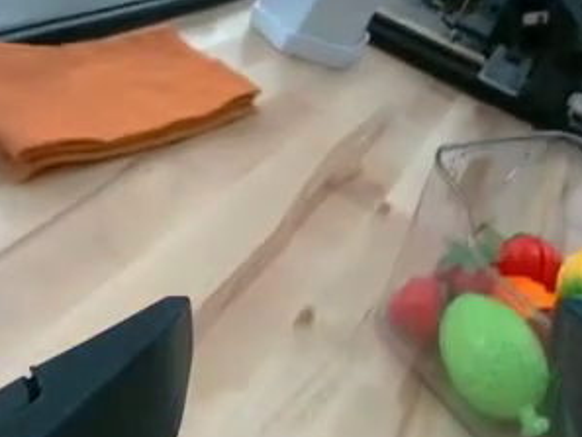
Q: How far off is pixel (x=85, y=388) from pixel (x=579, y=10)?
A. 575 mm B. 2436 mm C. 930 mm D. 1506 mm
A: A. 575 mm
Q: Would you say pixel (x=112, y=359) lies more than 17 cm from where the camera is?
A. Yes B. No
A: B. No
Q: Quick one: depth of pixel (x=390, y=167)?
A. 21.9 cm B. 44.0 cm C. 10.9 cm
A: B. 44.0 cm
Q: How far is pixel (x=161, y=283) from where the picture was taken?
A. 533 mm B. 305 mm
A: B. 305 mm
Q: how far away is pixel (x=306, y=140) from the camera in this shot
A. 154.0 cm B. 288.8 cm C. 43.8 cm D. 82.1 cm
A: C. 43.8 cm
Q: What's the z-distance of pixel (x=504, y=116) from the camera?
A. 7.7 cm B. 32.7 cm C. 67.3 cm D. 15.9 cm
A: C. 67.3 cm
